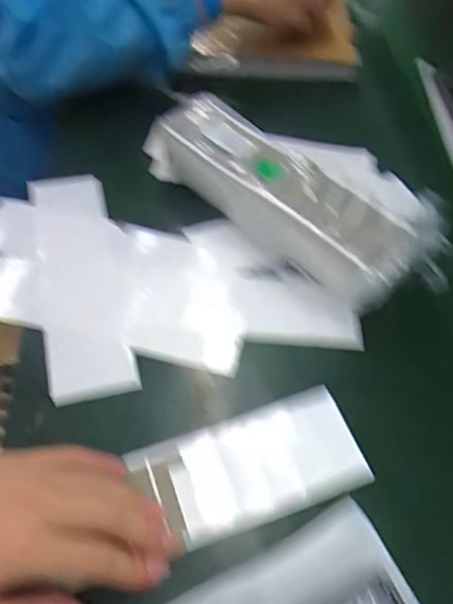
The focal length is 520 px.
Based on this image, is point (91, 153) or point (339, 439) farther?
point (91, 153)

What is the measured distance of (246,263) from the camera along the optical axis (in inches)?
16.85

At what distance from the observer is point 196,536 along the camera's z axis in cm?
30.4

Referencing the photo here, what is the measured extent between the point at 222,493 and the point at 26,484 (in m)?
0.116

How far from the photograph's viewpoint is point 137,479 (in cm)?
32.0

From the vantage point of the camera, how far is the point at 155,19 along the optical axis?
51.1 centimetres

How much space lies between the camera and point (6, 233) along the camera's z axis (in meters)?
0.435

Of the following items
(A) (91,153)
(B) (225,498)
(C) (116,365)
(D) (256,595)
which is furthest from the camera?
(A) (91,153)

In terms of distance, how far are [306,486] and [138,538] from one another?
4.23 inches

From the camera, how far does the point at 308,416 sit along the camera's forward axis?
35.0 cm

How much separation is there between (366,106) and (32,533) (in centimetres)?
56.3

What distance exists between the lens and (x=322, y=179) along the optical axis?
0.416m

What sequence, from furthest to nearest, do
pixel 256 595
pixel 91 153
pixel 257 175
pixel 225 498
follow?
1. pixel 91 153
2. pixel 257 175
3. pixel 225 498
4. pixel 256 595

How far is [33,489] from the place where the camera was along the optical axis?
269mm

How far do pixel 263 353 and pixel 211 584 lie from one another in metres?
0.157

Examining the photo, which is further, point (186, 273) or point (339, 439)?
point (186, 273)

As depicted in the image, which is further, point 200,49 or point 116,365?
point 200,49

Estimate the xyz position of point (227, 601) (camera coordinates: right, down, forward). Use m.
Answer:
(0.001, 0.159, 0.275)

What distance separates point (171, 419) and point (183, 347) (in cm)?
5.8

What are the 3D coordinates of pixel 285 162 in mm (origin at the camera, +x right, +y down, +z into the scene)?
(49, -117, 435)

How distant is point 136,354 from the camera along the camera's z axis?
0.374 metres

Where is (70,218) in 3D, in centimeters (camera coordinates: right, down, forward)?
(-13.5, -7.3, 45.0)

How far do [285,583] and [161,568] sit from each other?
6.8 centimetres
